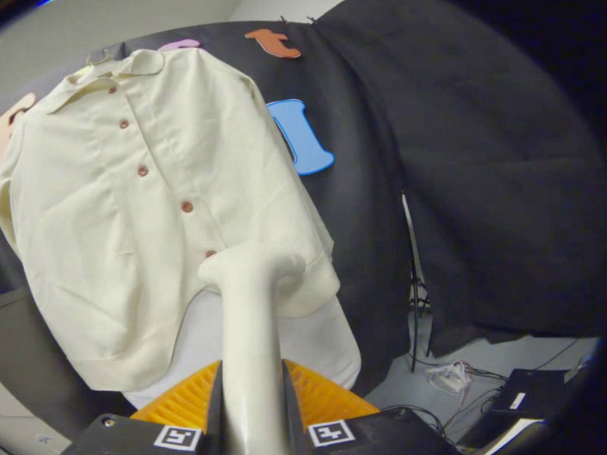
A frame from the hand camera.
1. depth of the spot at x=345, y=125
Looks like 31.7 inches.
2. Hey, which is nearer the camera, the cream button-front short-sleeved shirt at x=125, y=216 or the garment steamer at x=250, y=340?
It's the garment steamer.
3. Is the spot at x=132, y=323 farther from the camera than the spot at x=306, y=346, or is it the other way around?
It's the spot at x=306, y=346.
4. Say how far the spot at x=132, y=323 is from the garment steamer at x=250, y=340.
Roughly 8.4 inches in a straight line.
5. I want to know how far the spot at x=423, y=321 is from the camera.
Somewhere near 47.2 inches.
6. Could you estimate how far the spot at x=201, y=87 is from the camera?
It's about 12.8 inches away.
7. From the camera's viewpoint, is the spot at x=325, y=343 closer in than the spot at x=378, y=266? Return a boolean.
True
